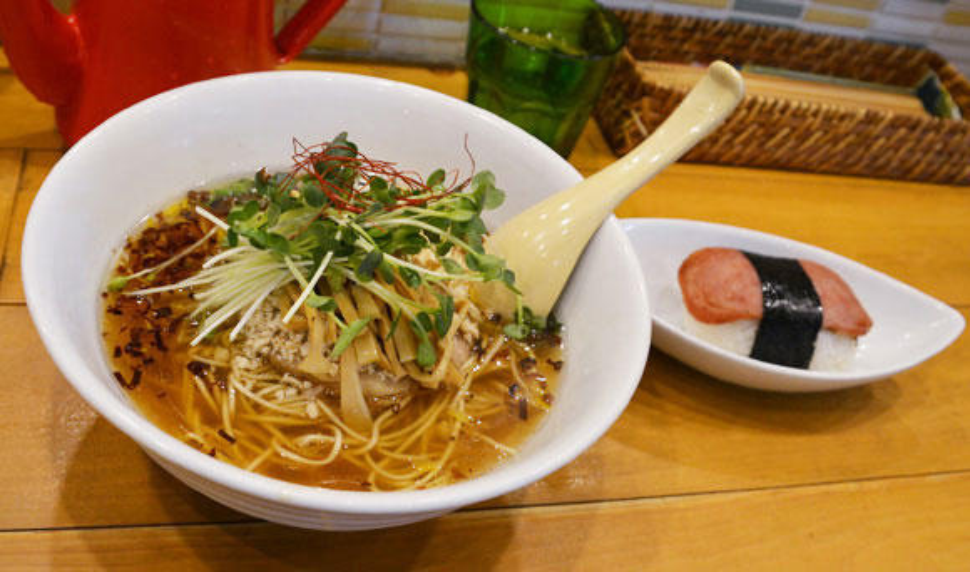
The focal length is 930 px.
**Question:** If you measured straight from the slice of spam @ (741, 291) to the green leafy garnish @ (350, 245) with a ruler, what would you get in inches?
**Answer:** 6.4 inches.

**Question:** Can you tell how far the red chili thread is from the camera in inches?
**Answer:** 12.7 inches.

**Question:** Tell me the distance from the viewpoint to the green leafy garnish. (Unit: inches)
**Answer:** 11.4 inches.

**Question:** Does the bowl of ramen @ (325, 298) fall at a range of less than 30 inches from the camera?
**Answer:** Yes.

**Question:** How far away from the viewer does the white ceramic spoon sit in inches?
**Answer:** 12.6 inches.

